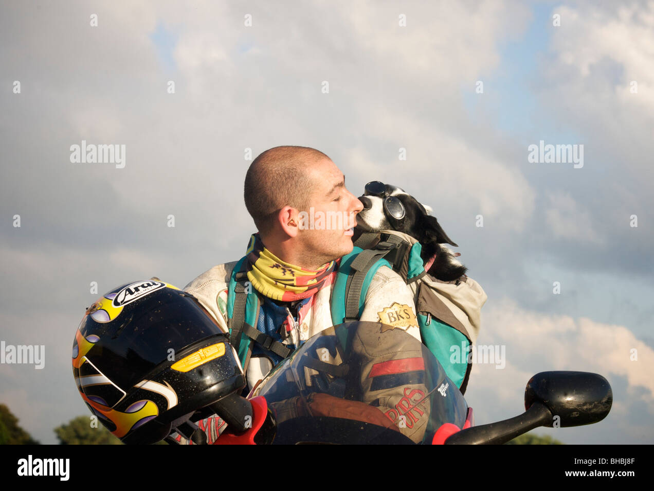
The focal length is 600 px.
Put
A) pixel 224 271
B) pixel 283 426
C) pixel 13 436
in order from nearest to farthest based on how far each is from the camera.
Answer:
pixel 283 426 < pixel 224 271 < pixel 13 436

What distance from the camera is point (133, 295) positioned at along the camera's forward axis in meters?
1.82

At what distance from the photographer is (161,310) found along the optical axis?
1.78 meters

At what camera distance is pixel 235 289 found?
358cm

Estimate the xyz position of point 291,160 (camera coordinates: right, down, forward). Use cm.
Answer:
(-21, -50, 354)

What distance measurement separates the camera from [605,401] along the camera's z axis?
176 centimetres

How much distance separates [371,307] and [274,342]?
0.57 meters

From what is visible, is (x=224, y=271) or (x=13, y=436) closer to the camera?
(x=224, y=271)

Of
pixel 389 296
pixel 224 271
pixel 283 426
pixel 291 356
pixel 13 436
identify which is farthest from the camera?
pixel 13 436

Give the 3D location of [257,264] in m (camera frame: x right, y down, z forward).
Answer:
(-0.42, 0.12, 3.59)

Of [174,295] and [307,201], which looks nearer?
[174,295]

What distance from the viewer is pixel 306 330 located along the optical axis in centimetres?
345

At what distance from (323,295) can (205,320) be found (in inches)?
69.3

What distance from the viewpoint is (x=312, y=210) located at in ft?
11.3

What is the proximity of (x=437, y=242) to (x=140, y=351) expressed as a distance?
2869mm

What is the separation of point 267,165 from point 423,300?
125 centimetres

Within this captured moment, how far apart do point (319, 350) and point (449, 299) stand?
2111 mm

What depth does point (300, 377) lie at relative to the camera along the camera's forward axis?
71.5 inches

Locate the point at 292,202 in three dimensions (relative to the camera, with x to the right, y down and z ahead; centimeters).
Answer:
(-20, -25, 350)

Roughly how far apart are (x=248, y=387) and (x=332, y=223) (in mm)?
1089

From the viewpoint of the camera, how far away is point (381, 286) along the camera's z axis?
329 cm

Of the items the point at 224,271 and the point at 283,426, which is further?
the point at 224,271

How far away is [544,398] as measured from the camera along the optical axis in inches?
68.4
